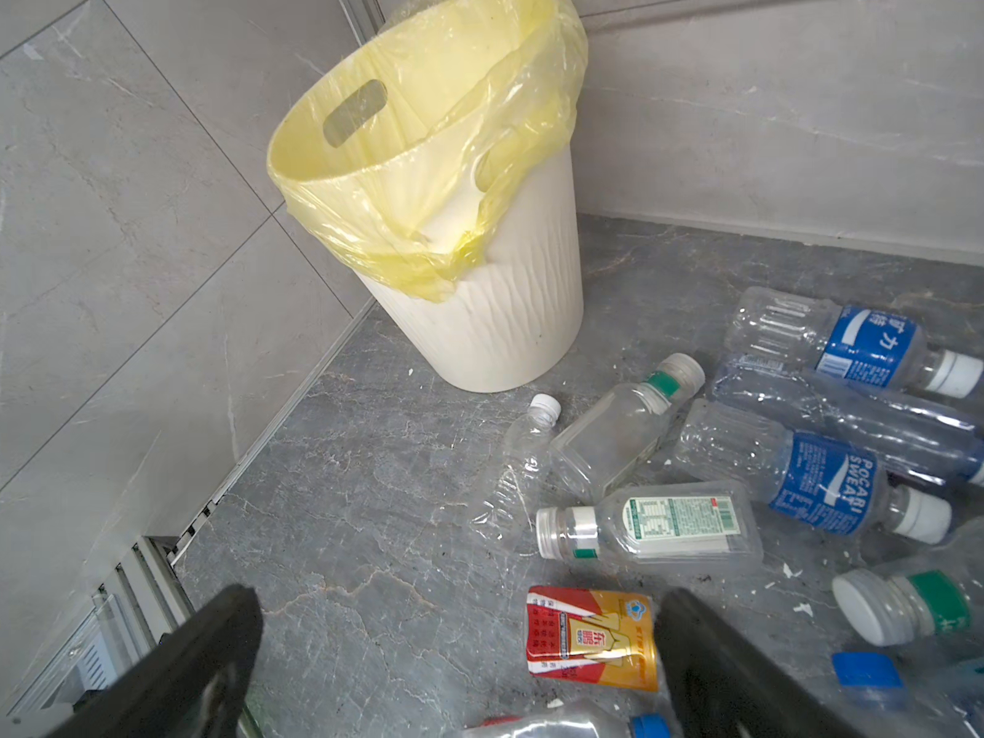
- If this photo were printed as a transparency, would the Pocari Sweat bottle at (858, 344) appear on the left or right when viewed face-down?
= left
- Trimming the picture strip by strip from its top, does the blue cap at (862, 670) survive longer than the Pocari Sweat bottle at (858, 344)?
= yes
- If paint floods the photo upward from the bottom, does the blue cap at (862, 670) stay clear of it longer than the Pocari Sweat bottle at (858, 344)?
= no
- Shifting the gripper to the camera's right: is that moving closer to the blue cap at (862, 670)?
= yes
